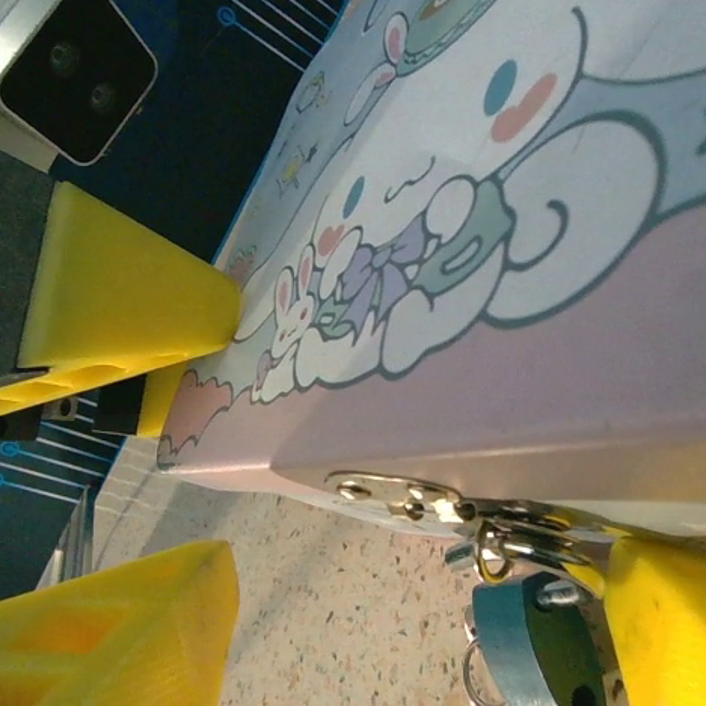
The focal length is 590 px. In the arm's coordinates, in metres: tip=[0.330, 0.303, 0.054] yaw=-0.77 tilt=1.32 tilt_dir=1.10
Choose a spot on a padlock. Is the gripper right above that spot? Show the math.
Padlock: pixel (533, 649)
Where the gripper would land: (515, 599)
Gap right in the image ≈ 0.001 m
Gap up in the image ≈ -0.008 m
Image right, in the arm's axes = (cos(yaw), sin(yaw)) = (cos(-0.77), sin(-0.77)) = (0.718, -0.696)
Image up, in the arm's axes = (-sin(yaw), cos(yaw)) = (0.696, 0.718)
Move = gap right × image right + gap up × image up = 0.001 × (0.718, -0.696) + (-0.008) × (0.696, 0.718) = (-0.005, -0.006) m
Target = tip + move = (0.330, 0.303) + (-0.005, -0.006) = (0.325, 0.297) m
Length of the move = √((-0.005)² + (-0.006)²) = 0.008 m
Lined up (within 0.02 m)? 0.008 < 0.02, so yes
